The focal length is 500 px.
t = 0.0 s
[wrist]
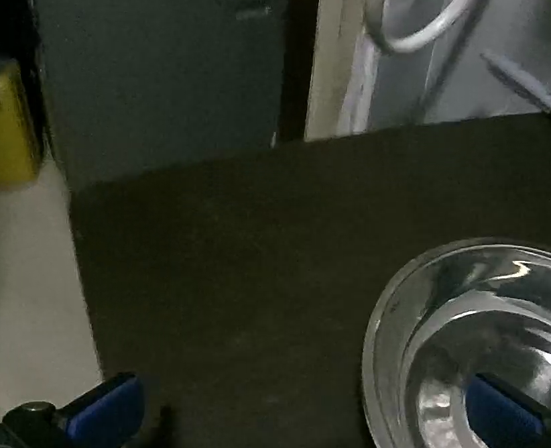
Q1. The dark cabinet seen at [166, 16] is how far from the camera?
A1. 828 mm

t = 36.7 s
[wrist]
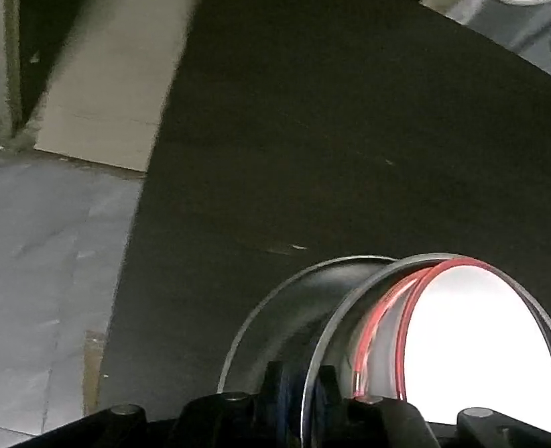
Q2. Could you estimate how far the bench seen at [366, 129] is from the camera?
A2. 328 mm

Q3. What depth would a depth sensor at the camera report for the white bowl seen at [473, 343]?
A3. 152 mm

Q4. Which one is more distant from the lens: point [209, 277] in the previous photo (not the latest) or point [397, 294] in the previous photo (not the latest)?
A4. point [209, 277] in the previous photo (not the latest)

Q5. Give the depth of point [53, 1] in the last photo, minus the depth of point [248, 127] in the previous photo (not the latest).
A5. 218 mm

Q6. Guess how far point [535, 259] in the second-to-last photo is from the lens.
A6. 206 mm

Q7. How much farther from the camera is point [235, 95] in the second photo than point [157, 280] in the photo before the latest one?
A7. 63 mm

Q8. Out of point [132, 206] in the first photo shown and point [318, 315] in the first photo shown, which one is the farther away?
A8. point [132, 206] in the first photo shown

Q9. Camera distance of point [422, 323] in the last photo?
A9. 146 mm

